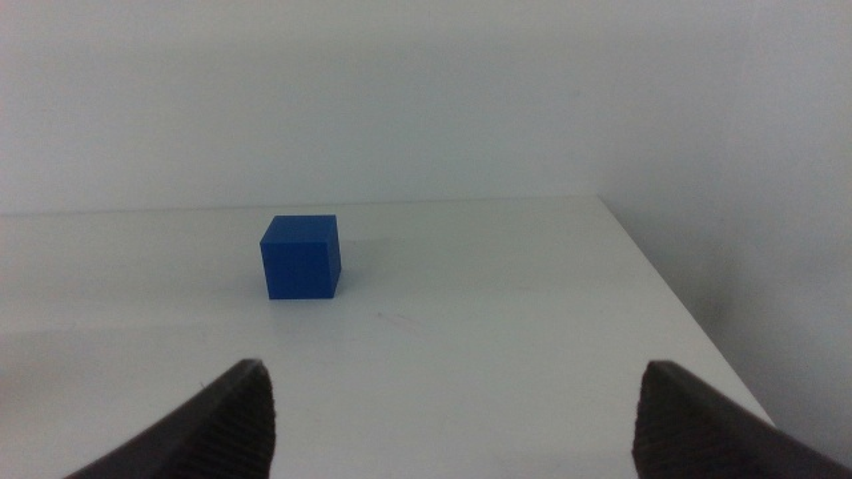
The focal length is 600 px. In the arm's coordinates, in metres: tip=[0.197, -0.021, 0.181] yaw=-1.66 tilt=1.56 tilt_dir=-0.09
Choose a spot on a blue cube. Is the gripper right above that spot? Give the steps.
Blue cube: pixel (300, 245)
Spot straight below the gripper: below the image
Gap right in the image ≈ -0.106 m
Gap up in the image ≈ 0.322 m
Image right, in the arm's axes = (cos(yaw), sin(yaw)) = (cos(-1.66), sin(-1.66)) = (-0.089, -0.996)
Image up, in the arm's axes = (-sin(yaw), cos(yaw)) = (0.996, -0.089)
Move = gap right × image right + gap up × image up = -0.106 × (-0.089, -0.996) + 0.322 × (0.996, -0.089) = (0.330, 0.077) m
Target = tip + move = (0.197, -0.021) + (0.330, 0.077) = (0.527, 0.056) m
Length of the move = √(0.330² + 0.077²) = 0.339 m
Lined up (within 0.02 m)? 0.339 ≥ 0.02, so no
